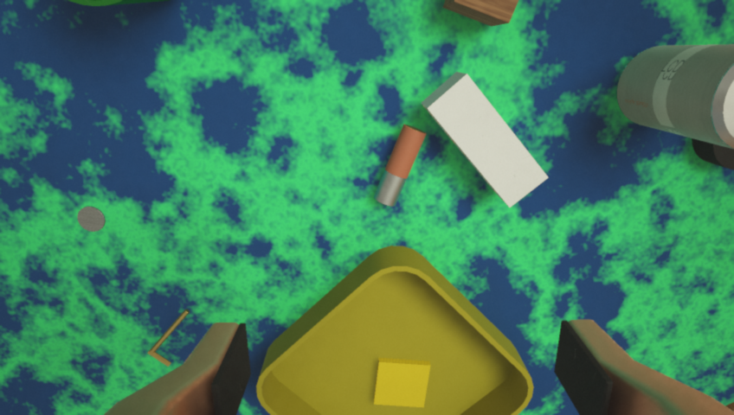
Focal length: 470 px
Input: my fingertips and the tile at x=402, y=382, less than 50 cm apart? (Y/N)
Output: Y
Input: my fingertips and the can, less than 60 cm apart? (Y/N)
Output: Y
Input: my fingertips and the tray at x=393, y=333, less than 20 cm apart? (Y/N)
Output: N
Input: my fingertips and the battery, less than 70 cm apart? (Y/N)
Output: Y
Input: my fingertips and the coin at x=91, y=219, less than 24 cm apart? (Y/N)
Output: N
